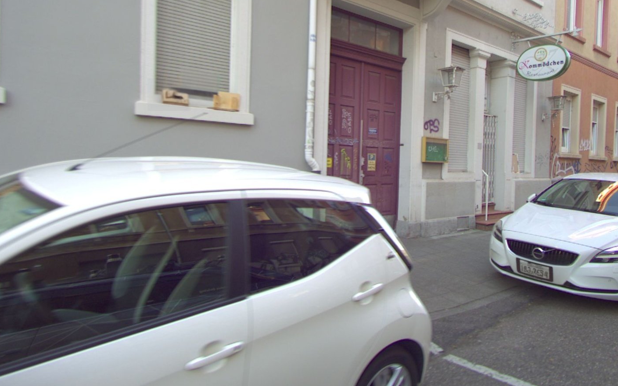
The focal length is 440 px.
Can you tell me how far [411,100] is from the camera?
785cm

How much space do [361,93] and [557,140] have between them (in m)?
7.19

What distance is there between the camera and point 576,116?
41.0ft

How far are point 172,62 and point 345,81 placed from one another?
9.81 feet

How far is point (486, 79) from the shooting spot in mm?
9476

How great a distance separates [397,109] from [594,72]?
28.9 feet

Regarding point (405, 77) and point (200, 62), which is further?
point (405, 77)

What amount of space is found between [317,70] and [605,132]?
12174mm

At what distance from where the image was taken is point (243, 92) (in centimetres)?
566

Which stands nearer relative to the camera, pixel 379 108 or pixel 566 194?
pixel 566 194

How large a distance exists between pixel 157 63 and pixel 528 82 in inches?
367

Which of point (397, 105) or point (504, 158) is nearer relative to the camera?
point (397, 105)

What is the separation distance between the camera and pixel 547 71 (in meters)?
9.26

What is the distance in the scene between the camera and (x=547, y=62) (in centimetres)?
952

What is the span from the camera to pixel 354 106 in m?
7.31

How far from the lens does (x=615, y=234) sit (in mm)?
4717

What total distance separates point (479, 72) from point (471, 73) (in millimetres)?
171

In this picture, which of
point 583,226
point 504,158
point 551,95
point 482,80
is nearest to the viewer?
point 583,226

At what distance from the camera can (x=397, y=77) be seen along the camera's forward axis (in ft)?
26.1

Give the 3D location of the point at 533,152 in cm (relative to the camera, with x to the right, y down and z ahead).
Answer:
(583, -100, 1104)

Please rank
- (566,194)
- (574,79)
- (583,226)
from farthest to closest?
1. (574,79)
2. (566,194)
3. (583,226)

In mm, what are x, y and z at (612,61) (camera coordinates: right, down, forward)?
(9958, -4154, 13724)

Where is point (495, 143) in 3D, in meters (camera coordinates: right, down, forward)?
(4.42, -1.14, 10.12)
